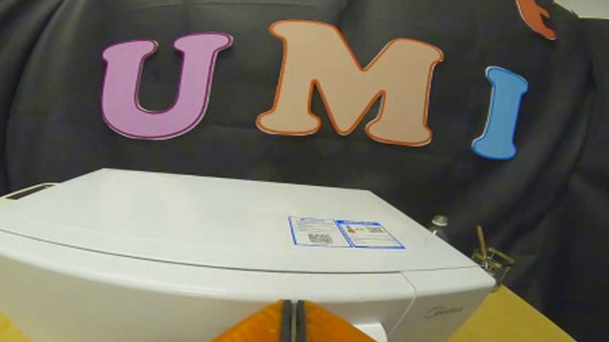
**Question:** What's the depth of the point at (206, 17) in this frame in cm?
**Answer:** Around 48.6cm.

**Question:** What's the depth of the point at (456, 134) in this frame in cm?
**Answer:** Around 59.3cm.

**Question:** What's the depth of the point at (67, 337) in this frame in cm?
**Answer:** Around 12.6cm.

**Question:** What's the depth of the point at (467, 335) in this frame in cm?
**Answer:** Around 34.1cm.

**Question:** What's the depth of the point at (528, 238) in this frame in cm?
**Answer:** Around 69.5cm.

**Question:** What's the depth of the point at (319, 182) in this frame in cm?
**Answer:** Around 57.5cm.

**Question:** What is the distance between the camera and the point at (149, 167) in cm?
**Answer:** Around 55.3cm.

